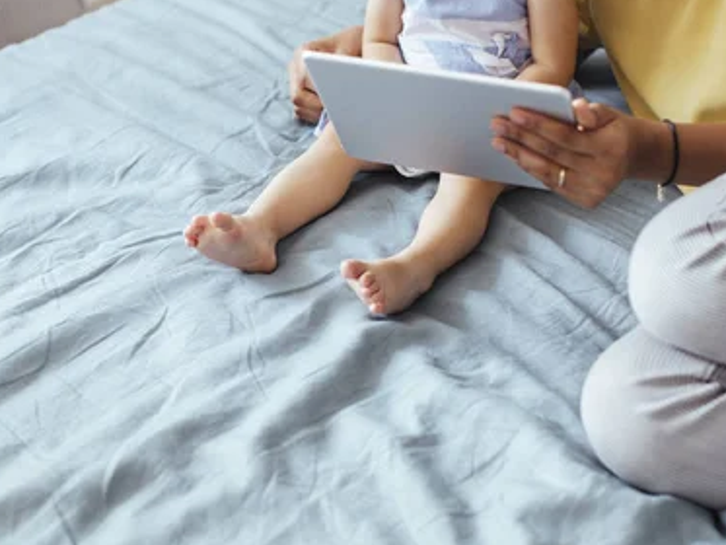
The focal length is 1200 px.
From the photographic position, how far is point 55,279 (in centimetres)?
112

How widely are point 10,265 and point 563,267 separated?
20.5 inches

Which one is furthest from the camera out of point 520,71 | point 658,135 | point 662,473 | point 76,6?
point 76,6

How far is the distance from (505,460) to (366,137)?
13.8 inches

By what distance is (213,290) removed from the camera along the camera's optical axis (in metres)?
1.10

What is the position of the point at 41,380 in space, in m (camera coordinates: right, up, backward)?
(-0.27, -0.09, -1.01)

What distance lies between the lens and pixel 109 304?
42.6 inches

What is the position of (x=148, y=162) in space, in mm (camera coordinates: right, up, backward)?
(-231, 119, -1310)

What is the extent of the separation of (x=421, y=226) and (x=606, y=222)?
179 mm

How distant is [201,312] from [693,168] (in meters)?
0.45

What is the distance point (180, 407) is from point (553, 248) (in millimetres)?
383

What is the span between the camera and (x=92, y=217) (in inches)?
48.0

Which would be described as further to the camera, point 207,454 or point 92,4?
point 92,4

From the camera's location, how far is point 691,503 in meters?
0.86

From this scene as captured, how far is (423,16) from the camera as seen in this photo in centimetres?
126

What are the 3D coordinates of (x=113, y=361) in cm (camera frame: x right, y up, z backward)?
(-21, -8, -103)

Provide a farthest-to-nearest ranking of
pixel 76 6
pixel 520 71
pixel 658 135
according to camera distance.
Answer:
pixel 76 6 > pixel 520 71 > pixel 658 135

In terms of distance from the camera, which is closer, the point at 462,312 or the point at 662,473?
the point at 662,473

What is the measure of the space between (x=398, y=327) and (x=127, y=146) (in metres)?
0.45

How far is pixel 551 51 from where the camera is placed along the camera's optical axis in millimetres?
1225

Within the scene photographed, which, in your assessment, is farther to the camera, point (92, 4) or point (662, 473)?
point (92, 4)

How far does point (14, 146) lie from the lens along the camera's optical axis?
1350 mm

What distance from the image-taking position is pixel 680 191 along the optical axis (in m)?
1.16
